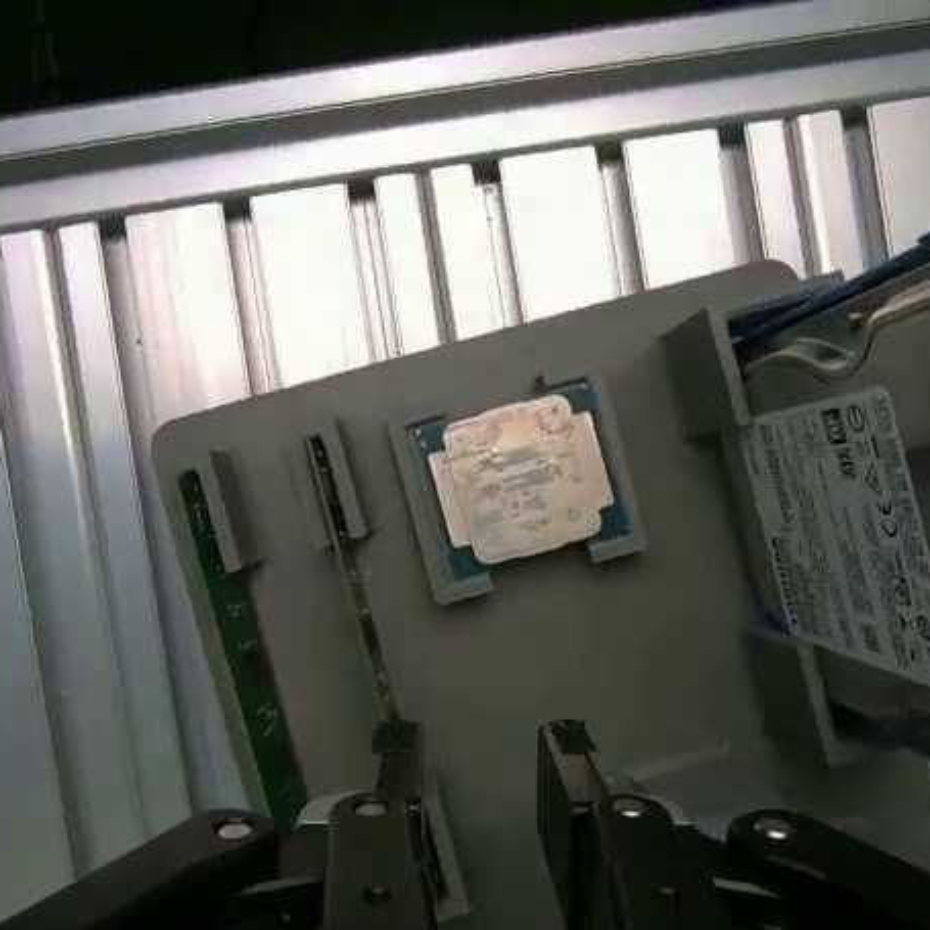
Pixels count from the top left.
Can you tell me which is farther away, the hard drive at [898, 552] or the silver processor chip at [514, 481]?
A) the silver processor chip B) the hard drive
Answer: A)
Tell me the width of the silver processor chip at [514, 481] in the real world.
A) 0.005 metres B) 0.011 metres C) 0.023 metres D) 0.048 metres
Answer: D)
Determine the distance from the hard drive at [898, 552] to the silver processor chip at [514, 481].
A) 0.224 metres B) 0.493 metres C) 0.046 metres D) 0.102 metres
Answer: D)
